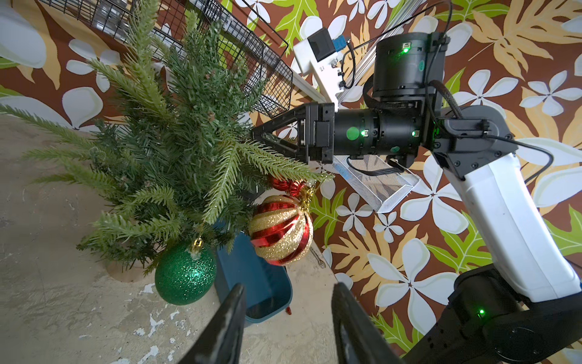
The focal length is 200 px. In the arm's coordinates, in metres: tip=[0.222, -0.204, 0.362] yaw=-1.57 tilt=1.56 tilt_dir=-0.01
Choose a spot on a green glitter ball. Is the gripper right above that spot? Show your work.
Green glitter ball: at (185, 274)
Where the gripper would land: below the picture
Error right in the picture ≈ -0.032 m
Error up in the picture ≈ 0.069 m
Picture right, in the arm's axes = (cos(yaw), sin(yaw)) = (cos(-1.57), sin(-1.57)) = (0.001, -1.000)
Picture up, in the arm's axes = (-sin(yaw), cos(yaw)) = (1.000, 0.001)
Move = error right * picture right + error up * picture up = -0.032 * (0.001, -1.000) + 0.069 * (1.000, 0.001) = (0.069, 0.032) m
New position = tip + move = (0.222, -0.204) + (0.069, 0.032) = (0.291, -0.172) m
Length of the move = sqrt(0.069^2 + 0.032^2) = 0.076 m
Lined up (within 0.02 m)? 0.076 >= 0.02, so no
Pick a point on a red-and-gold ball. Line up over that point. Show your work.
Red-and-gold ball: at (279, 225)
Where the gripper would land: below the picture
Error right in the picture ≈ 0.029 m
Error up in the picture ≈ 0.119 m
Picture right, in the arm's axes = (cos(yaw), sin(yaw)) = (cos(-1.57), sin(-1.57)) = (0.001, -1.000)
Picture up, in the arm's axes = (-sin(yaw), cos(yaw)) = (1.000, 0.001)
Move = error right * picture right + error up * picture up = 0.029 * (0.001, -1.000) + 0.119 * (1.000, 0.001) = (0.119, -0.029) m
New position = tip + move = (0.222, -0.204) + (0.119, -0.029) = (0.341, -0.233) m
Length of the move = sqrt(0.119^2 + (-0.029)^2) = 0.122 m
Already lined up (within 0.02 m)? 0.122 >= 0.02, so no
